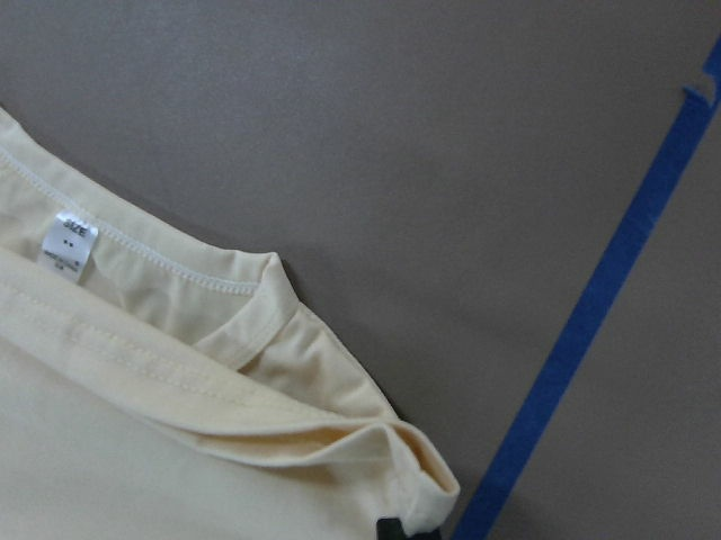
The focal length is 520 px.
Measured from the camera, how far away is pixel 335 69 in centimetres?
19.6

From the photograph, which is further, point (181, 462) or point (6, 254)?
point (6, 254)

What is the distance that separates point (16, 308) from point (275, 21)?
6.07 inches

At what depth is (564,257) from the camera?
17.7 cm

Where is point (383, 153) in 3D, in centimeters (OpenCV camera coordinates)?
(0.8, -4.2, 19.1)

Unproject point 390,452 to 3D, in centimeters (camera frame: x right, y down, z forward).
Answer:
(0.9, 5.8, 16.4)

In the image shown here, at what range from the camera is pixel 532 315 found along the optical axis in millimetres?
178

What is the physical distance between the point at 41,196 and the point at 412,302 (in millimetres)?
159

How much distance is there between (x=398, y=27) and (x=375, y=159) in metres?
0.050

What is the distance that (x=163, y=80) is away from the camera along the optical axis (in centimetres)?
20.7

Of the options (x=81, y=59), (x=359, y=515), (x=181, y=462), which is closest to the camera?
(x=359, y=515)

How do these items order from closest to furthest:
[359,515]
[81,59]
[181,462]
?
[359,515] < [181,462] < [81,59]

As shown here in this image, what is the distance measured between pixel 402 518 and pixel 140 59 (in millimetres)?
197

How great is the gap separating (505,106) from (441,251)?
0.056 m

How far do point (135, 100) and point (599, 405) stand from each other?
20.7 cm

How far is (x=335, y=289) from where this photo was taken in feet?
0.627

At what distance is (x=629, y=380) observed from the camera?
0.171 meters

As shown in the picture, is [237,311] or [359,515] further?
[237,311]

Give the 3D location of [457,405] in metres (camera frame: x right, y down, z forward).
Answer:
(0.033, 0.048, 0.181)

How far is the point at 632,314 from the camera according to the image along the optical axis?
0.563ft

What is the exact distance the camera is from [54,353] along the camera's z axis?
0.203 metres

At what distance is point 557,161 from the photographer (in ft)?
0.589

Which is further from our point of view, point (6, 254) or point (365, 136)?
point (6, 254)
